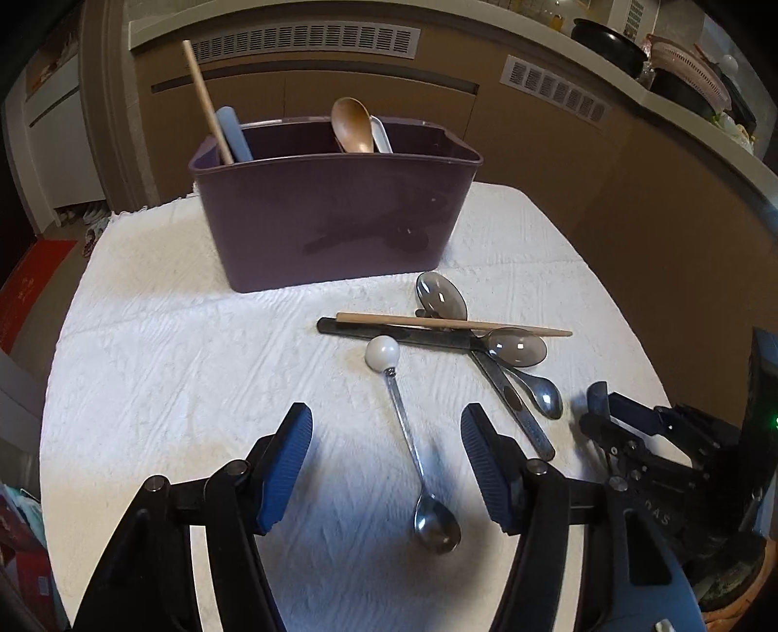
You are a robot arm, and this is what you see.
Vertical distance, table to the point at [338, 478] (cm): 0
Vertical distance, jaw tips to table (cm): 5
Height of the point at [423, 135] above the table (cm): 10
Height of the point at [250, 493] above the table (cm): 9
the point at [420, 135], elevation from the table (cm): 10
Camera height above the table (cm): 17
